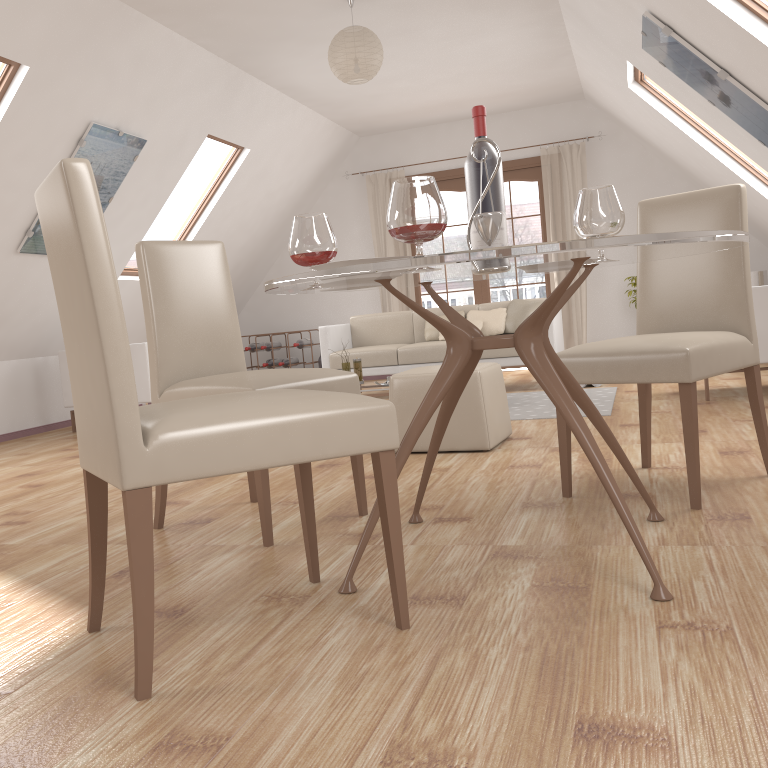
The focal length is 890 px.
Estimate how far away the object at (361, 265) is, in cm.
212.2
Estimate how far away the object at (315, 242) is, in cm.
244.1
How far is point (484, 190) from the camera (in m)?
2.260
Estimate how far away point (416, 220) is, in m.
1.907
